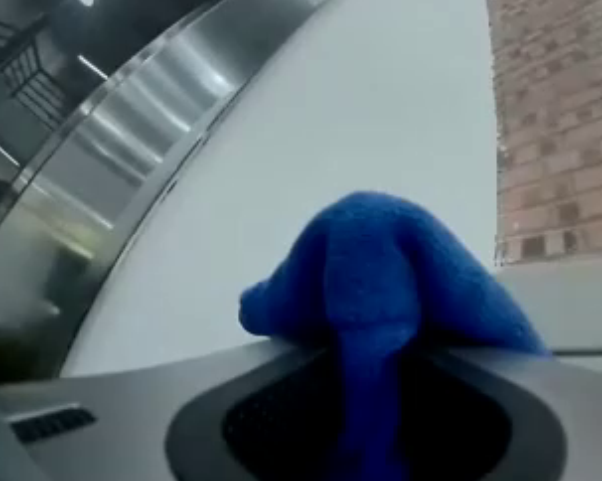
The spot at pixel (501, 140) appears at a camera distance of 63 centimeters.
The picture puts the bunched blue fabric cloth @ (376, 259) at a depth of 9 centimeters.
The picture puts the spot at pixel (110, 289) at a depth of 19 centimeters.
Out of the spot at pixel (205, 18) and the spot at pixel (553, 116), closest to the camera is the spot at pixel (205, 18).
Measured in 3D, the distance from the spot at pixel (110, 289) to the bunched blue fabric cloth @ (376, 259) is 18 centimeters.
Seen from the camera, the spot at pixel (384, 434) lies at a depth of 9 centimeters.
The z-distance from the camera to the spot at pixel (414, 68) is 45 centimeters.
The distance from the spot at pixel (384, 434) to the spot at pixel (553, 116) is 79 centimeters.
